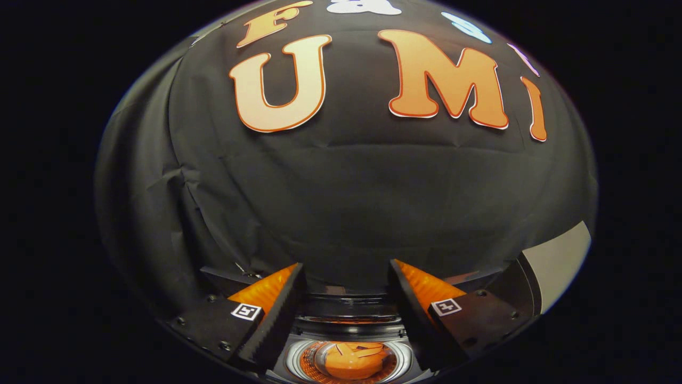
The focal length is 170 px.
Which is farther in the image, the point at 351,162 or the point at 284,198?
the point at 284,198

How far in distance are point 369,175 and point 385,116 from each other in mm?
172

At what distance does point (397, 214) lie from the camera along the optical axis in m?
0.468

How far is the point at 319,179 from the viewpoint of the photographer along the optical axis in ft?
1.472

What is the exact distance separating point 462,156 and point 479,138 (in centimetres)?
8.2

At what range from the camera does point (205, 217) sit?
0.461 metres

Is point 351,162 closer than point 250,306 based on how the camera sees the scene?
No

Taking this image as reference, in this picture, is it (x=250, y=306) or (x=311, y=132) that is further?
(x=311, y=132)

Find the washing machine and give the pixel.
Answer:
(349, 319)

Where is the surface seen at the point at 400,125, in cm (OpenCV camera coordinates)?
(12.4, -18.0, 34.6)

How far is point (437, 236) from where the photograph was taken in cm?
48.8

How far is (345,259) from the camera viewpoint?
590 millimetres

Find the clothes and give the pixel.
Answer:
(354, 361)

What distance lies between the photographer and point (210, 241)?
1.610 feet

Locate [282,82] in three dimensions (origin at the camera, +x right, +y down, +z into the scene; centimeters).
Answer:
(-16.1, -32.6, 31.8)

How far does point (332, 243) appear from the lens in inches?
21.94

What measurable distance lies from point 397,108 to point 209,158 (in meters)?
0.603

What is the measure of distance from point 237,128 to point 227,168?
17.1cm

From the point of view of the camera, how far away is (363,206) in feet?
1.538

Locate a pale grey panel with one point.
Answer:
[559,256]
